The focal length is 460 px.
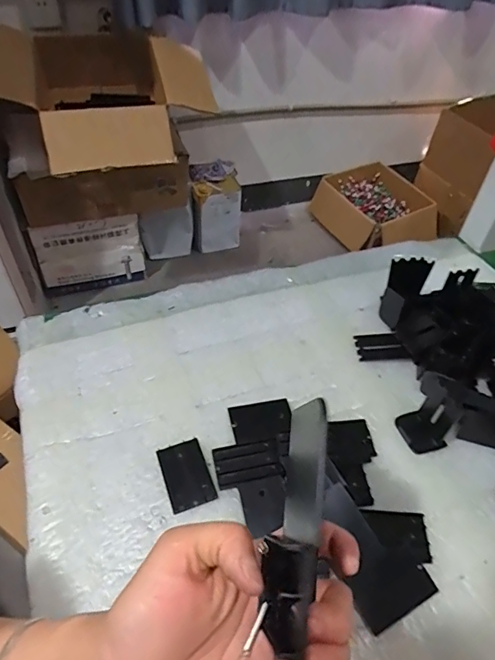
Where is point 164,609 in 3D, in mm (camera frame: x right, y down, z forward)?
(-37, 124, 204)

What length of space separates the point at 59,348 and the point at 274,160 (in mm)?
1573

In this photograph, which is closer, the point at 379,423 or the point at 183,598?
the point at 183,598

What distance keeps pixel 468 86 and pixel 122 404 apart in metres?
2.02

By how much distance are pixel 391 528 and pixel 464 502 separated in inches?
2.54

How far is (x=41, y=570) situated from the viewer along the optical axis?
320mm

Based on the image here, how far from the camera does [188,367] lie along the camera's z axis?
443 millimetres

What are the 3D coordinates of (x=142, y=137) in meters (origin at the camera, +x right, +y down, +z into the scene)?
(-0.253, -0.464, 1.114)

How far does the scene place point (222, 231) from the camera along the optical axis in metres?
1.77

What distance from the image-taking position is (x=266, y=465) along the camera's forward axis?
0.37 meters

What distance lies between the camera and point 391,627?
303 mm

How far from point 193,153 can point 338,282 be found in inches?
51.24

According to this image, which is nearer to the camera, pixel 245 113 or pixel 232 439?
pixel 232 439

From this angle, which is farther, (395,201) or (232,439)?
(395,201)

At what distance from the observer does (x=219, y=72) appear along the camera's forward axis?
1.47 m

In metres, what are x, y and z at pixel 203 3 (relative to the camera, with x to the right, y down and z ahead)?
(-0.128, -0.939, 1.327)

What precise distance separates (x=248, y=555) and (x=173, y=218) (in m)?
1.50

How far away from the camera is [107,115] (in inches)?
42.99

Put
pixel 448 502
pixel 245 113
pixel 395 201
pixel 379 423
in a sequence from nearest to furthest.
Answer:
pixel 448 502
pixel 379 423
pixel 245 113
pixel 395 201

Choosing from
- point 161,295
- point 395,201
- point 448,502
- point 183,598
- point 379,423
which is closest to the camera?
point 183,598

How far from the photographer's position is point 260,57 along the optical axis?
58.57 inches

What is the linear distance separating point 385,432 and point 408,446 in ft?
0.07

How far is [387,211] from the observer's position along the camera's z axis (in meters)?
1.86
